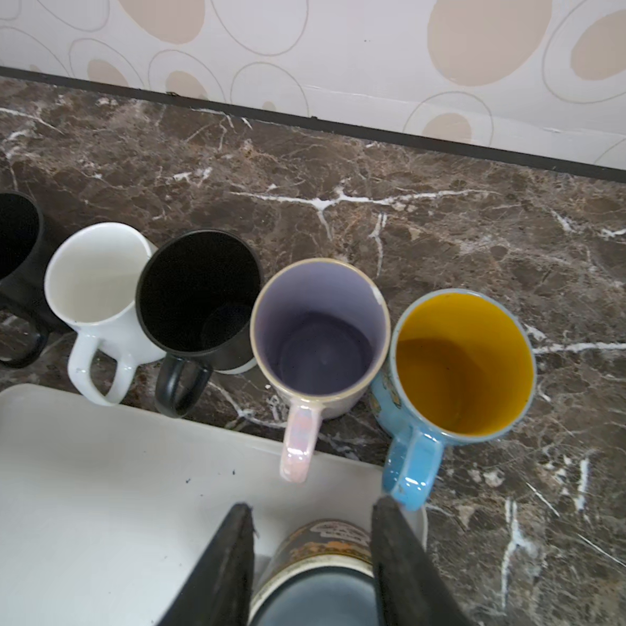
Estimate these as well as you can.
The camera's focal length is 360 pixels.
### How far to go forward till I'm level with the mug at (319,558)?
About 47 millimetres

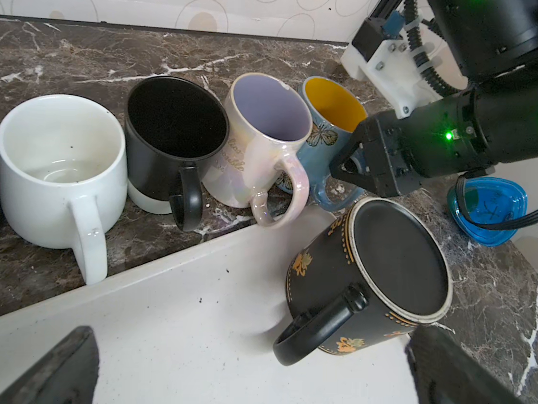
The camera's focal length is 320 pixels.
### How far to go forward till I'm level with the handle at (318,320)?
About 104 millimetres

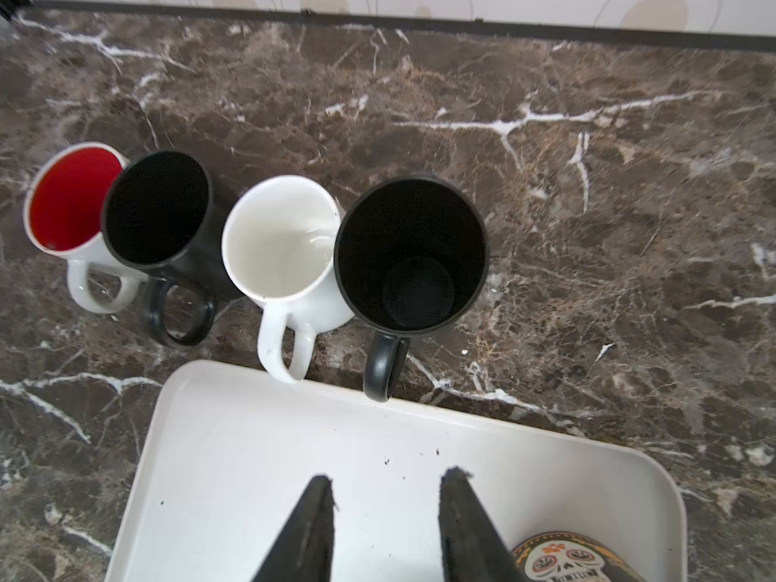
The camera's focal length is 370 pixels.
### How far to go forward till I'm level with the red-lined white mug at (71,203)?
About 237 millimetres

